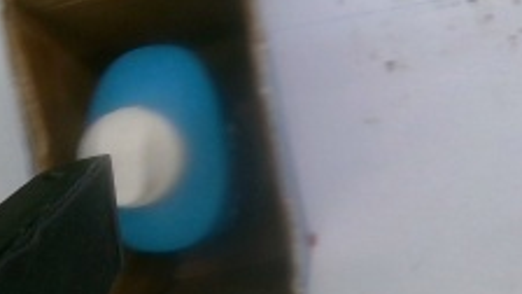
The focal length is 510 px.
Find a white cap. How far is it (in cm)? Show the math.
Pixel: (133, 136)
Edges: (106, 116), (167, 192)
Apparent size = sqrt((167 - 106)^2 + (192 - 116)^2) = 97 px
Actual size: about 3.2 cm
Distance from the camera = focal length * actual size / apparent size = 510 * 3.2 / 97 = 16.8 cm
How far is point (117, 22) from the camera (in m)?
0.25
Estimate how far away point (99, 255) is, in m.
0.09
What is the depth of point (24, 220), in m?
0.07
